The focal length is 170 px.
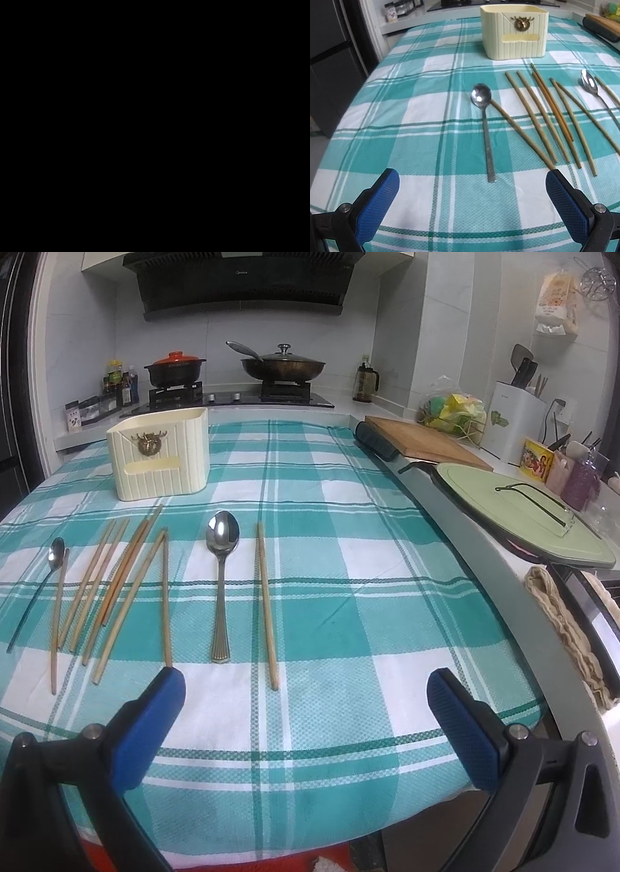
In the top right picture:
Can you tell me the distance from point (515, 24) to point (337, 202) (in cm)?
47.6

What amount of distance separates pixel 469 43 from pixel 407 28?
0.463 metres

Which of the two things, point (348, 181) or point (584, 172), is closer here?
point (584, 172)

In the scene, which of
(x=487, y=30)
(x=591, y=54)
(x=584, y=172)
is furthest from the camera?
(x=591, y=54)

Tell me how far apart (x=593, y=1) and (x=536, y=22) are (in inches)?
33.15

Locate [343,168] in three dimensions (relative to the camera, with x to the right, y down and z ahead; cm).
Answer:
(-20.2, 7.2, 23.4)

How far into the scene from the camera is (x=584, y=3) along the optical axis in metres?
0.714

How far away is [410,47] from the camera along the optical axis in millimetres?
548

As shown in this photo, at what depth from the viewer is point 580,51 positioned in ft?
1.360

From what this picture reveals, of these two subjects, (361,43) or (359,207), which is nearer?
(359,207)

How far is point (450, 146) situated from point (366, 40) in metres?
0.811

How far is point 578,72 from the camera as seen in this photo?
34.1 cm

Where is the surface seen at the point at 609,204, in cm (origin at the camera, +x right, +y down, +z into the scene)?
(17.7, 9.9, 14.5)

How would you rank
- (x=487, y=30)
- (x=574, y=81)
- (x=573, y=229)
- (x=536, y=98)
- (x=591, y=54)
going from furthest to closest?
(x=591, y=54), (x=487, y=30), (x=574, y=81), (x=536, y=98), (x=573, y=229)

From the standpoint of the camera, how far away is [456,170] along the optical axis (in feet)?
0.716

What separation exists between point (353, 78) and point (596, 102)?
1132 millimetres

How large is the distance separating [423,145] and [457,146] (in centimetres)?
5.1

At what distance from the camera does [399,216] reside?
0.586 ft

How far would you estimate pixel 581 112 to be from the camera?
25.6 cm

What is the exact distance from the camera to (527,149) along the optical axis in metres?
0.226

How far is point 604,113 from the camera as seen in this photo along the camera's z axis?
247 millimetres

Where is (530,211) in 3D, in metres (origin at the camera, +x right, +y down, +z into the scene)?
(0.071, 0.095, 0.167)

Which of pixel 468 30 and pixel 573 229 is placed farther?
pixel 468 30
